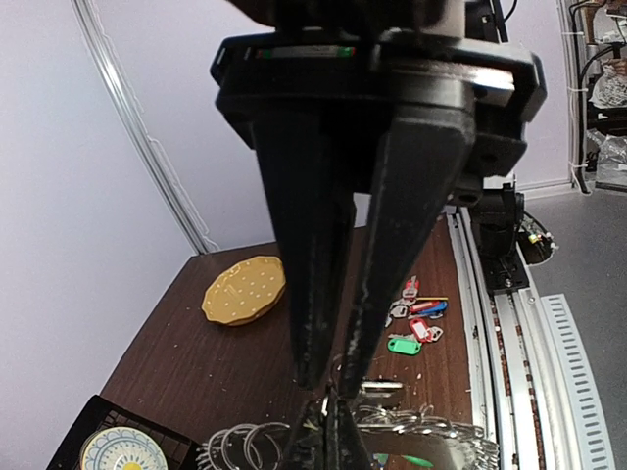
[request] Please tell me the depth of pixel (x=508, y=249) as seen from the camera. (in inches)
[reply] 19 inches
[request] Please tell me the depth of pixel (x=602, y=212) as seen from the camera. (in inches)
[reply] 19 inches
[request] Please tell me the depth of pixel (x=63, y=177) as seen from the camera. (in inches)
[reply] 22 inches
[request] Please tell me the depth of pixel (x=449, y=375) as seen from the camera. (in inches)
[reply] 15 inches
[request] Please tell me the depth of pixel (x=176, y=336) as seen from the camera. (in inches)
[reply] 25 inches
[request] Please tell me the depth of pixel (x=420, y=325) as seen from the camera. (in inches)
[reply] 18 inches
